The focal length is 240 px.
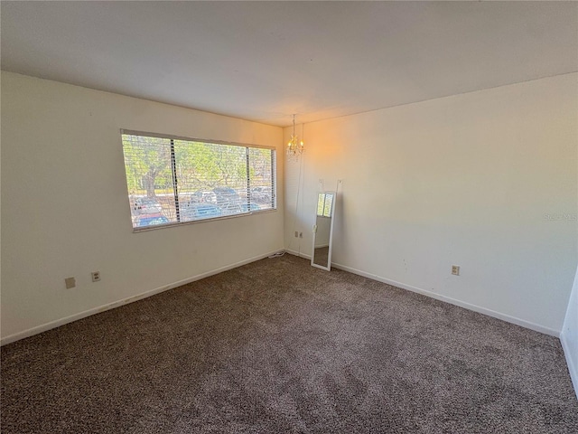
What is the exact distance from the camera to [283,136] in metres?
4.43

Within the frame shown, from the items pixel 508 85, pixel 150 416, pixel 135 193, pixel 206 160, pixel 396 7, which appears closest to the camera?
pixel 396 7

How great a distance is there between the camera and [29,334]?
2281mm

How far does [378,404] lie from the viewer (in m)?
1.60

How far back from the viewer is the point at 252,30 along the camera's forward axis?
141 cm

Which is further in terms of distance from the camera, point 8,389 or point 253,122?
point 253,122

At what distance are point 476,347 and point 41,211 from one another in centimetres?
411

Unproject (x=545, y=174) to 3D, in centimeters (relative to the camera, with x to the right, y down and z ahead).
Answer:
(231, -39, 220)

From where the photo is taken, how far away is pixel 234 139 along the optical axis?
12.1ft

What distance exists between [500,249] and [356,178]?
5.94 feet

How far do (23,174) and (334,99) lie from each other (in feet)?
10.0

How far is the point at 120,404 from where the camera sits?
1.61 meters

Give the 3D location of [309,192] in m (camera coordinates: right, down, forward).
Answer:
(0.35, -0.42, 4.16)

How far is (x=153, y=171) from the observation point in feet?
9.70

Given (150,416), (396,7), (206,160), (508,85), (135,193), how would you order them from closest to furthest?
(396,7)
(150,416)
(508,85)
(135,193)
(206,160)

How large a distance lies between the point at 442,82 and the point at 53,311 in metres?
4.32

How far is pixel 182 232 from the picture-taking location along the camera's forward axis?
130 inches

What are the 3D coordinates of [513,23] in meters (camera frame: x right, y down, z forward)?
(1.25, -1.07, 1.36)

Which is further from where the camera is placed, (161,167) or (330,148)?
(330,148)

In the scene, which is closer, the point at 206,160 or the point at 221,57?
the point at 221,57

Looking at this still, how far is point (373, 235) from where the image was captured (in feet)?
11.4

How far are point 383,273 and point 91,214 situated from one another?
359 cm

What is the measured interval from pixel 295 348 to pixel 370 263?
1.86 meters
